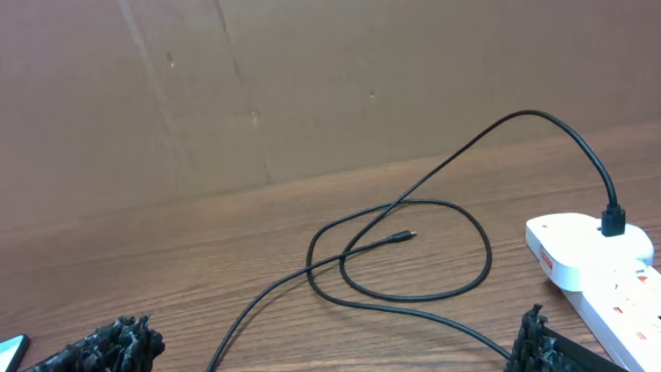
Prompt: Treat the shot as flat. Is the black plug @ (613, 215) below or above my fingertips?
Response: above

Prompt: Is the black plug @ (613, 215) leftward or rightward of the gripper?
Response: right

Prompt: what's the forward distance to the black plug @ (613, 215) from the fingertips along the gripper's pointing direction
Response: 0.169 metres

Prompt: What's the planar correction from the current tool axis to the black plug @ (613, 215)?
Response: 0.200 metres to the right, 0.049 metres down

